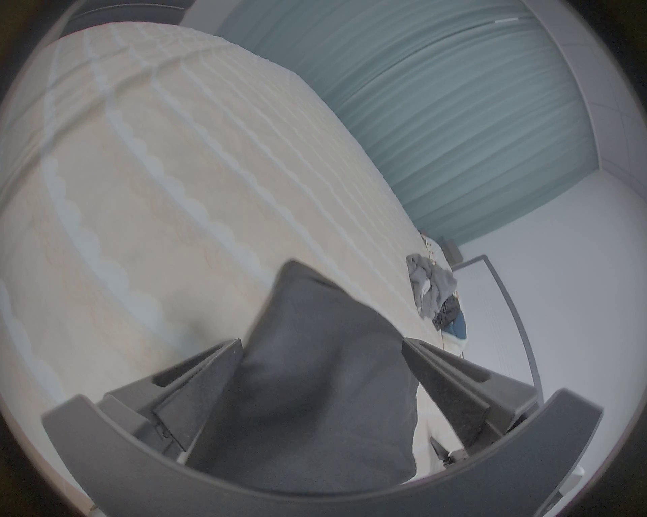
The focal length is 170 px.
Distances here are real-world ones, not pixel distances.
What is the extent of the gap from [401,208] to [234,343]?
121.7cm

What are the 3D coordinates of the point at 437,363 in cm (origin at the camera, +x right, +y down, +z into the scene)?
(5.1, 4.6, 6.1)

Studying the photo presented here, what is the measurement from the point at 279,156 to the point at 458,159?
1543mm

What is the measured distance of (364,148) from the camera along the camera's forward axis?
1250mm

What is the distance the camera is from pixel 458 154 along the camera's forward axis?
40.64 inches

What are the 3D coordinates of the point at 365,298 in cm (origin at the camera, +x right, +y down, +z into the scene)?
(6.2, 5.9, 25.2)

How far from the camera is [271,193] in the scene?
19.1cm

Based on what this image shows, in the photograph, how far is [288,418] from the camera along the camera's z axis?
0.09m

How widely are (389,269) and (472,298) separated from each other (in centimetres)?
118.9

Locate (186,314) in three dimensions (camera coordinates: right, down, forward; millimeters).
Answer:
(-84, 34, 88)

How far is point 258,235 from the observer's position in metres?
0.15

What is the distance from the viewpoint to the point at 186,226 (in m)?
0.11

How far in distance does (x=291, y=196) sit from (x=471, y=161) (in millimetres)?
1626

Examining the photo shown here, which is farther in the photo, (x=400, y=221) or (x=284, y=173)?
(x=400, y=221)

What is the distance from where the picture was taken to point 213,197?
0.13 m

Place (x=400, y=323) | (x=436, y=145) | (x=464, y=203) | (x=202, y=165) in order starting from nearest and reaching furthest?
(x=202, y=165) → (x=400, y=323) → (x=436, y=145) → (x=464, y=203)

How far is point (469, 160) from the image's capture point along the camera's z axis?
102.0cm

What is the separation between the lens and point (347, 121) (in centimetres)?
115.0

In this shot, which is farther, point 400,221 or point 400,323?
point 400,221

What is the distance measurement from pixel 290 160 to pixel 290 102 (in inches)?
12.80

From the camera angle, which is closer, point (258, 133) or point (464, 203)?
point (258, 133)

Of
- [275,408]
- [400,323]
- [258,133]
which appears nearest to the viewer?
[275,408]

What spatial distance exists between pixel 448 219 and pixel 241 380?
1.82m
